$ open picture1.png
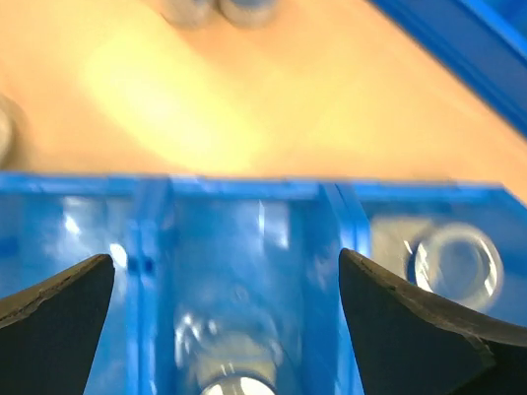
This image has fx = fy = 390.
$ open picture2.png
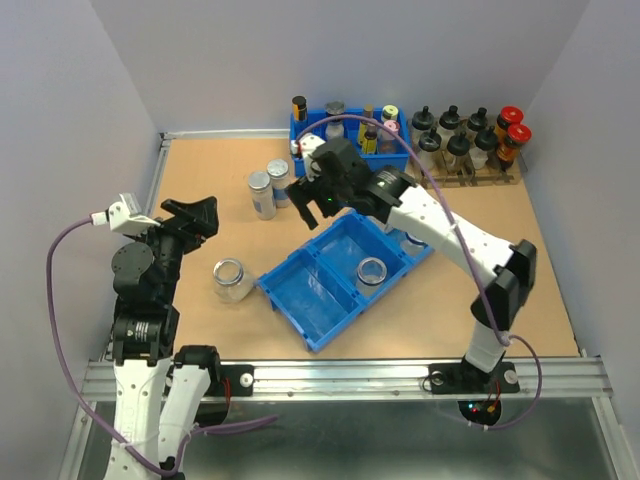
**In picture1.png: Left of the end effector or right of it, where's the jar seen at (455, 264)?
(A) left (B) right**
(B)

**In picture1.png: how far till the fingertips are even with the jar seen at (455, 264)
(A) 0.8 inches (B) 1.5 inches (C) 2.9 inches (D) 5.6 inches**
(C)

